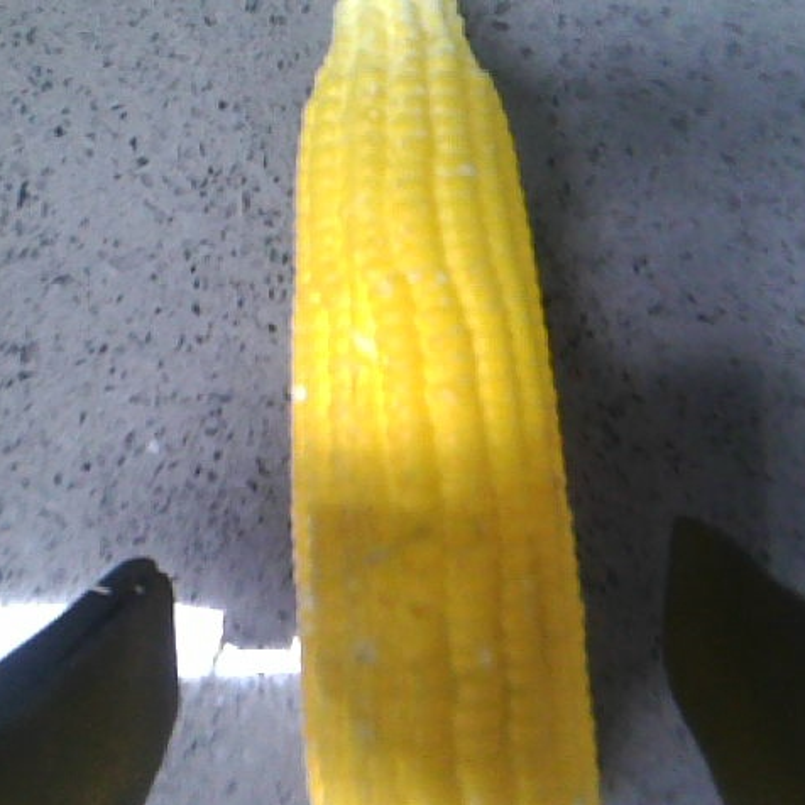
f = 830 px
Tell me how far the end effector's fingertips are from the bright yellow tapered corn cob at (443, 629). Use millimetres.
I estimate 17 millimetres.
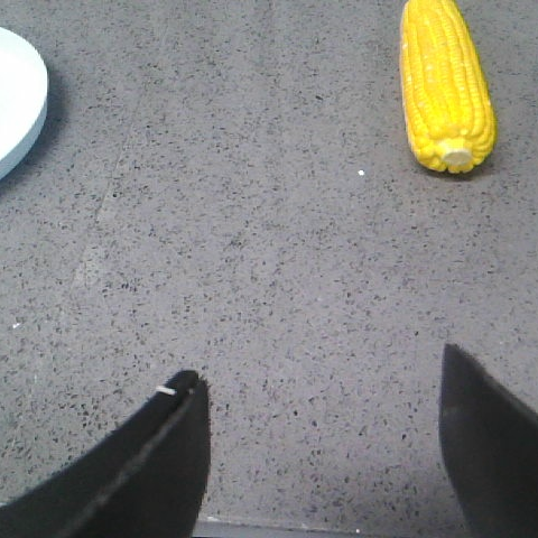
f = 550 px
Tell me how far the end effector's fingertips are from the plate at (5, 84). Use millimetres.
I estimate 374 millimetres.
